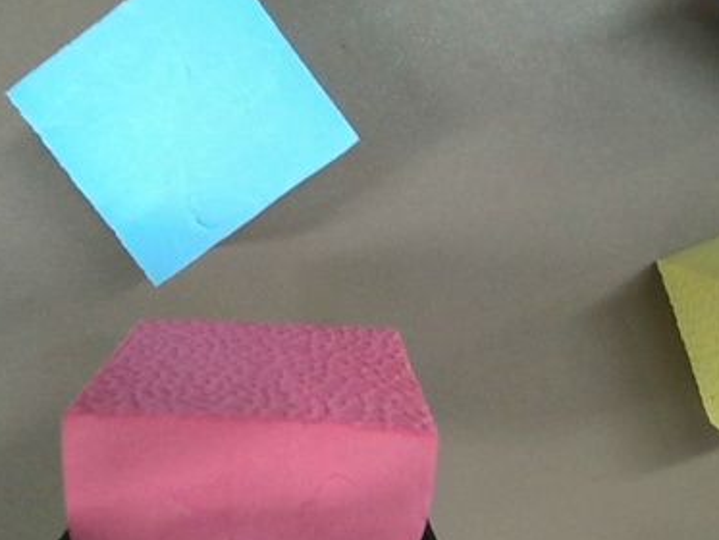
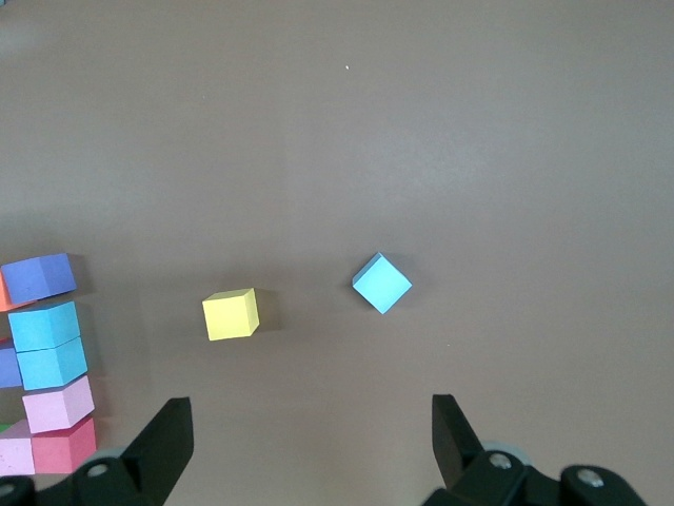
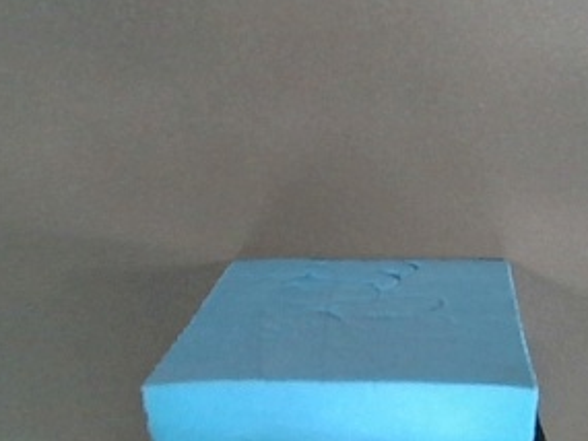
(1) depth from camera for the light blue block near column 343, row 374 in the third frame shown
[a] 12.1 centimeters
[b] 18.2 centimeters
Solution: [a]
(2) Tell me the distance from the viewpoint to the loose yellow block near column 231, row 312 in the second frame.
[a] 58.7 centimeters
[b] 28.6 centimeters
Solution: [a]
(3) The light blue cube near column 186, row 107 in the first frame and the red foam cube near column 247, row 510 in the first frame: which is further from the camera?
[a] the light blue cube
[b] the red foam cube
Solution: [a]
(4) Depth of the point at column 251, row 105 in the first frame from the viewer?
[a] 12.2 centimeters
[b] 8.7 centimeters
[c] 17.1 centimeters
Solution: [c]
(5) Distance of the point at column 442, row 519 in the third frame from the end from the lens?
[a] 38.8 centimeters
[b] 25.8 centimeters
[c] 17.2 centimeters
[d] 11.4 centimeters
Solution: [b]
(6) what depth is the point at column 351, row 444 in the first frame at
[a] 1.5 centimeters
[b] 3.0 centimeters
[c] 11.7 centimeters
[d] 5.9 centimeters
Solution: [c]
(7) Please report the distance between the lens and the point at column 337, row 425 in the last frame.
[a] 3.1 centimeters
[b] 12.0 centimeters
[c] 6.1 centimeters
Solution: [b]
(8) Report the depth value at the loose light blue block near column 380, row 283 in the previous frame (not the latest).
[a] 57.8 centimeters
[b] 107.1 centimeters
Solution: [a]
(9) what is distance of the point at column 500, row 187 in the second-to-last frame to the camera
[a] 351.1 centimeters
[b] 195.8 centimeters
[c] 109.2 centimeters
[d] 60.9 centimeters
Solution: [d]
